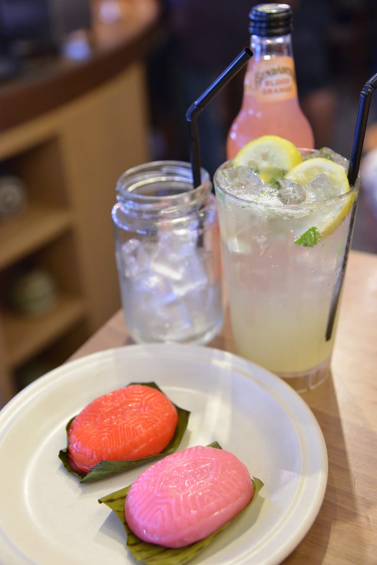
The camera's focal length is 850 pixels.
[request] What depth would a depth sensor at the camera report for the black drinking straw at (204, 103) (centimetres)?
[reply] 55.5 cm
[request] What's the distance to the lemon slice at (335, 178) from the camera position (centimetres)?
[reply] 54.0 cm
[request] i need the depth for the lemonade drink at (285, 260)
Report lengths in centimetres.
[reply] 55.0 cm
